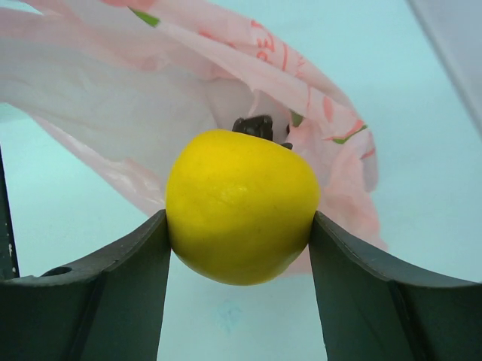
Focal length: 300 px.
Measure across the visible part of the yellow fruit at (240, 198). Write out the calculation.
True size ≈ 7.4 cm
Edge pixels: (218, 280), (257, 137)
Size in the image = √((257 − 218)² + (280 − 137)²) = 148 px
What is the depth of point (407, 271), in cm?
7.4
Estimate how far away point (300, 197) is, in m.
0.138
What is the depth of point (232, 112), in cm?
44.4
